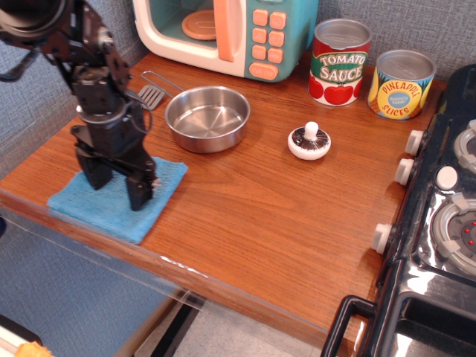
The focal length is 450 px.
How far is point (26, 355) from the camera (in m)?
0.255
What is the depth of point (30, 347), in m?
0.258
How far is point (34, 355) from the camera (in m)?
0.255
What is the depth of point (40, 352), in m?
0.255
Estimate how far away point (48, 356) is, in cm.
25.4
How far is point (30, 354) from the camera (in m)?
0.255
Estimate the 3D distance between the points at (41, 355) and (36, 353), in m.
0.003
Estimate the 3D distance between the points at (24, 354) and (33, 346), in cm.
0.6
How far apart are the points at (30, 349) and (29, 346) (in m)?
0.002
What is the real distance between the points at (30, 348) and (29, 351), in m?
0.002
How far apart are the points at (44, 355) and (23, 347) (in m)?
0.015
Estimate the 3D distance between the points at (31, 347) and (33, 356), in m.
0.006
